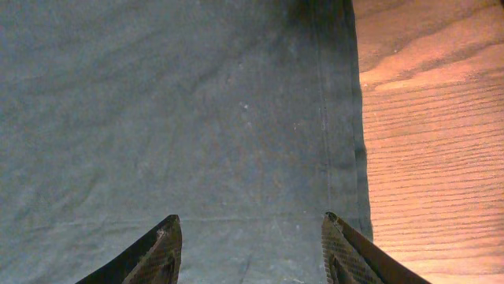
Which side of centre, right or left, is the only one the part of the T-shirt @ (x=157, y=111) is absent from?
right

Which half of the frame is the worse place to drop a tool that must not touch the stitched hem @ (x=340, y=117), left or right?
right

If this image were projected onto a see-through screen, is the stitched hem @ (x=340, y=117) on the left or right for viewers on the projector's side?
right

